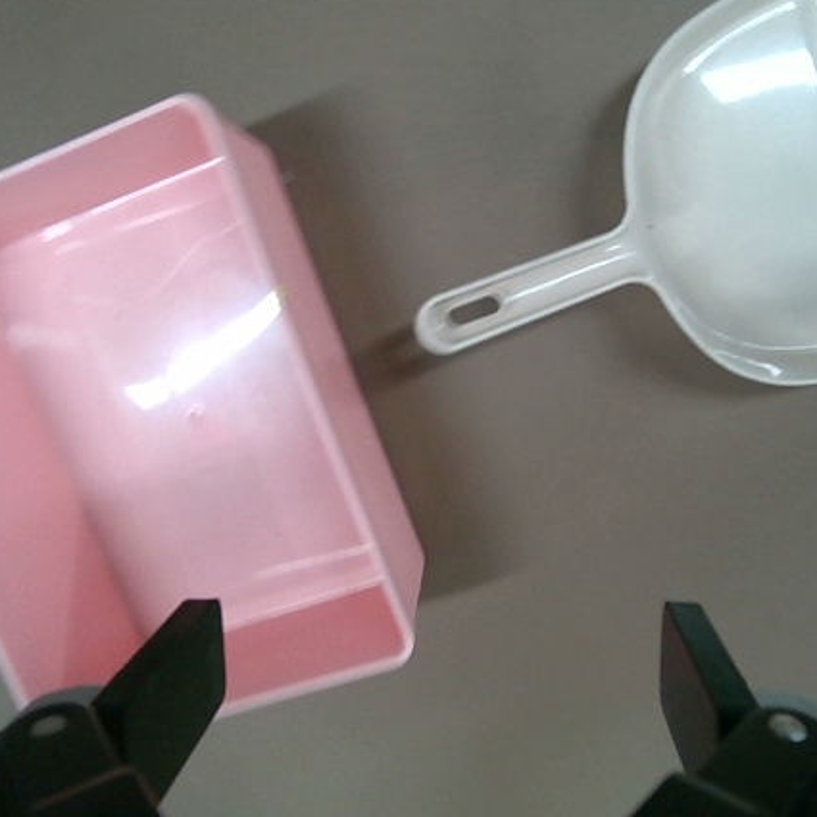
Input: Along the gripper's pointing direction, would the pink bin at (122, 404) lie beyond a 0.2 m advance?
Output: yes
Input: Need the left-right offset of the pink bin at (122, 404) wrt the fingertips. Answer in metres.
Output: My estimate is 0.239 m left.
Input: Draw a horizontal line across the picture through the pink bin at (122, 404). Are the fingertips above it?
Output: No.
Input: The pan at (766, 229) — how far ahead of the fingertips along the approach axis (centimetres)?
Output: About 30.3 cm along the axis.
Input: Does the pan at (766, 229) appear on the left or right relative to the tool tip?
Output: Right!
